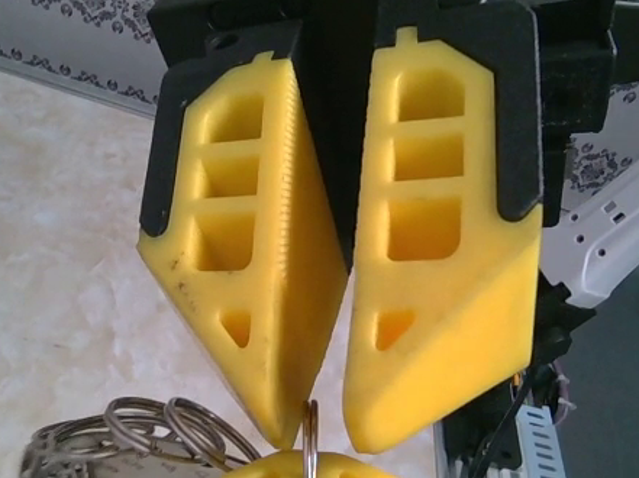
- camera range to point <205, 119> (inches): 4
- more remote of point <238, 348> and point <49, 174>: point <49, 174>
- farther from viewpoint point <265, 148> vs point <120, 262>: point <120, 262>
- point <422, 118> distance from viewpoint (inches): 4
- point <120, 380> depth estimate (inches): 17
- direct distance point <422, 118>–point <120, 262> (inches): 18
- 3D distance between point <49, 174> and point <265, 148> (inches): 20
